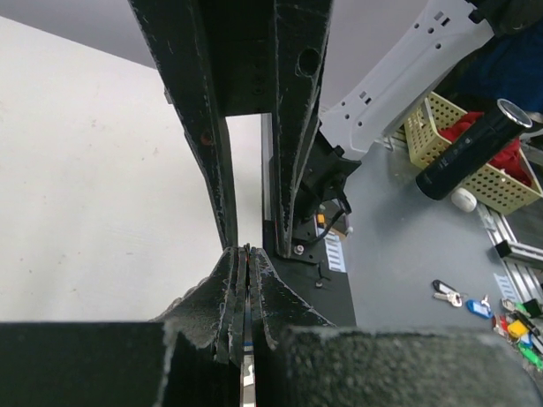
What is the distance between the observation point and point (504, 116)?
2.138ft

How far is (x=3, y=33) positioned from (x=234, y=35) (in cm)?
60.7

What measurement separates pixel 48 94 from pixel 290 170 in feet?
1.70

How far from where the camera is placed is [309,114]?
147 mm

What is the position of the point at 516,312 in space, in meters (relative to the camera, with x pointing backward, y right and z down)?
(-0.670, 0.419, 0.187)

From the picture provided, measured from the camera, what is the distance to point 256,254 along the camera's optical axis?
0.13 m

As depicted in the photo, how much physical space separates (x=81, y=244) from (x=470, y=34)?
460mm

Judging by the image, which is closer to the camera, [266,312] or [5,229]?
[266,312]

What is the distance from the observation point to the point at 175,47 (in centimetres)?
13.1

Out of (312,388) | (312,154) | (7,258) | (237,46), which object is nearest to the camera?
(312,388)

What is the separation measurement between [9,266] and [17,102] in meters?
0.25

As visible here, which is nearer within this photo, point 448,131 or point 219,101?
point 219,101

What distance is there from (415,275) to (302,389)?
643 millimetres

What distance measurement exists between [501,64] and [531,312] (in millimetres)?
1305

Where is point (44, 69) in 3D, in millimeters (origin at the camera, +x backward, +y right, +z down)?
(-555, -340, -201)

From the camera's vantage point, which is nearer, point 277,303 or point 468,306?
point 277,303

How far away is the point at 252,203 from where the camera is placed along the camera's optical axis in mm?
569

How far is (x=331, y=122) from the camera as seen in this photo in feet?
1.57

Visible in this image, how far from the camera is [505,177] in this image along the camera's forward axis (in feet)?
2.66

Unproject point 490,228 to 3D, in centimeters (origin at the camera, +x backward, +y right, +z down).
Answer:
(-81.2, 45.3, 5.1)

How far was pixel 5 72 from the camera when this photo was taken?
0.52 metres

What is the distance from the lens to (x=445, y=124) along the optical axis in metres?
0.95

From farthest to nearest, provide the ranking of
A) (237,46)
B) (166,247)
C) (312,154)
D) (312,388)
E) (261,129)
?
(261,129)
(312,154)
(166,247)
(237,46)
(312,388)
